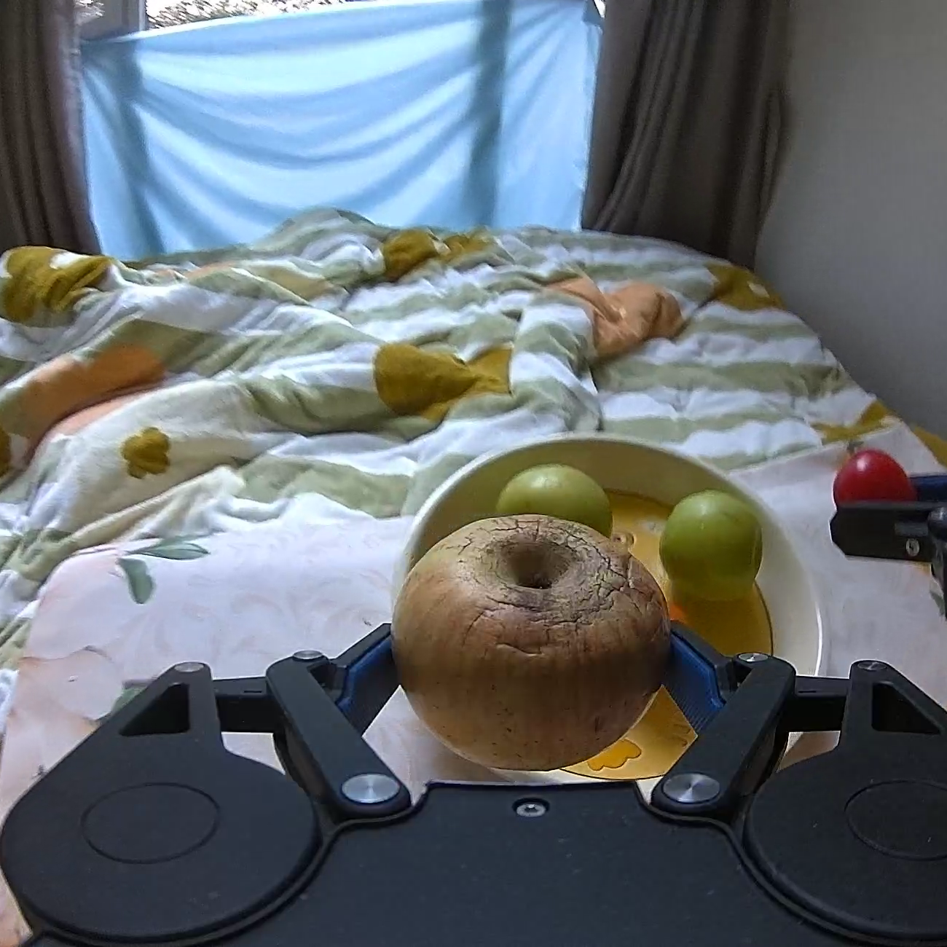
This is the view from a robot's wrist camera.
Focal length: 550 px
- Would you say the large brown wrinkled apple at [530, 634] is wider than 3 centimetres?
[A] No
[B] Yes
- [B]
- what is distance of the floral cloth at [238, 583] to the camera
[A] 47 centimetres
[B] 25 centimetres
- [B]
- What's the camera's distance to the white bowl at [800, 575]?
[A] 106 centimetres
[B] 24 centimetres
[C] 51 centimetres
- [B]
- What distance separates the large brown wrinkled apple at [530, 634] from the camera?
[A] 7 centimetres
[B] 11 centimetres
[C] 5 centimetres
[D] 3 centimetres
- [B]
